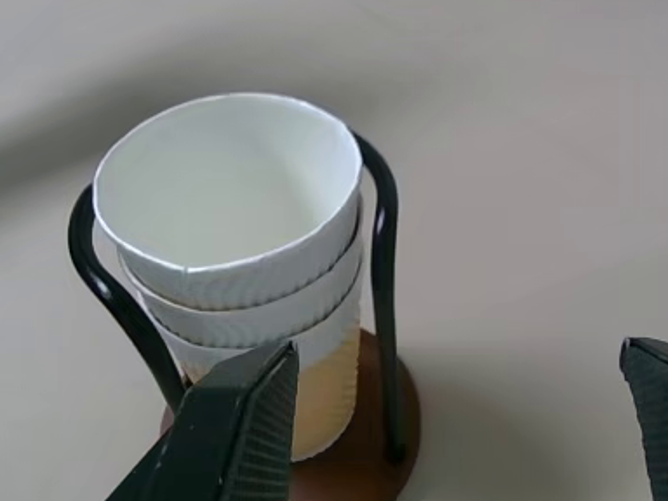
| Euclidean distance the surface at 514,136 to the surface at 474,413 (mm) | 196 |
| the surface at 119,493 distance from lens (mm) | 67 |
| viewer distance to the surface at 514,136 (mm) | 415 |
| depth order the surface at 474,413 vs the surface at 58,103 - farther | surface at 58,103 |
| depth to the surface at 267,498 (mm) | 78 |
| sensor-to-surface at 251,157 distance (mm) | 216 |
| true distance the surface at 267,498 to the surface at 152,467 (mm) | 16 |
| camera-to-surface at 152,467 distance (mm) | 69 |
